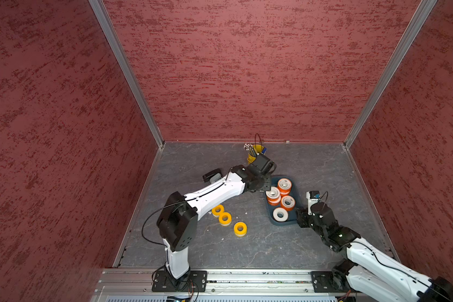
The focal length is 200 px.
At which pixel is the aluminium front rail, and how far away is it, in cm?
(287, 280), 76.8 cm
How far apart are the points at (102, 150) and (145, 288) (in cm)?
55.6
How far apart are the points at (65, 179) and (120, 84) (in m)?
0.484
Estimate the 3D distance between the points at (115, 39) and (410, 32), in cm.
117.9
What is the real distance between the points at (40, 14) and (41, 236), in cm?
60.2
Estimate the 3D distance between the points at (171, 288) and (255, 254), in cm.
33.5
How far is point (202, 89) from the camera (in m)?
0.984
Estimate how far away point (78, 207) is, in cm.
65.9
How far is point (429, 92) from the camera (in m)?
0.719
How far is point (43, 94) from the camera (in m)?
0.541
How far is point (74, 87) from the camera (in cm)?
63.8
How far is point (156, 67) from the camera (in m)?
0.905
